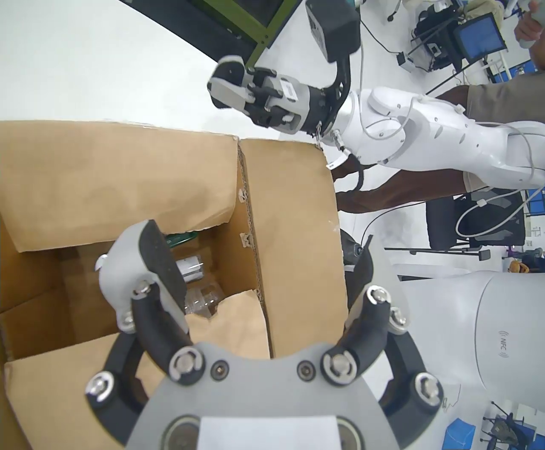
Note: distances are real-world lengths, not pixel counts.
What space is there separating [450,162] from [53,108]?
63.3 cm

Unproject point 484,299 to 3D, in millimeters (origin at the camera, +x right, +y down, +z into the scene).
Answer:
(364, 119, 307)

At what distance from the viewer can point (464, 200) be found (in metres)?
1.419

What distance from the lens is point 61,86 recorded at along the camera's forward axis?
10.90 inches

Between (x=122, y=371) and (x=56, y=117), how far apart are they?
393 millimetres

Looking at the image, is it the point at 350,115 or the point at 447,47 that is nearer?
the point at 350,115

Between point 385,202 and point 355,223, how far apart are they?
61.8 centimetres

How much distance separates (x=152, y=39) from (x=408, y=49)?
3.220 metres

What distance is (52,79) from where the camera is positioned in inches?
10.65

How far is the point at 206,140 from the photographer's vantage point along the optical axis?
0.224 meters

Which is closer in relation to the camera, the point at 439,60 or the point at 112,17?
the point at 112,17

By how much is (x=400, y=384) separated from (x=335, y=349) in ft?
0.105

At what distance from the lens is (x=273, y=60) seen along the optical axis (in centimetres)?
122.8

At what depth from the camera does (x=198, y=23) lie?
0.891 m

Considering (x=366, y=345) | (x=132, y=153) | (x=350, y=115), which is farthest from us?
(x=350, y=115)

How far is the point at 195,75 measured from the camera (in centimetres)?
38.5

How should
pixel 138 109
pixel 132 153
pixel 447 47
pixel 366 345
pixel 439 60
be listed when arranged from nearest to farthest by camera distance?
pixel 366 345 < pixel 132 153 < pixel 138 109 < pixel 447 47 < pixel 439 60

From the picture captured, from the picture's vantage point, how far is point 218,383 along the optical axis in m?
0.055

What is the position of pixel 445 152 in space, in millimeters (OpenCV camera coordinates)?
(289, -119, 308)

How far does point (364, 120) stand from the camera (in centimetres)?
27.7

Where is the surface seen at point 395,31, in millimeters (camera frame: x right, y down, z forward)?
(1504, -2254, 2120)

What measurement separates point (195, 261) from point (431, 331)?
454mm

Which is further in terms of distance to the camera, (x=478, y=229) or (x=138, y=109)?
(x=478, y=229)
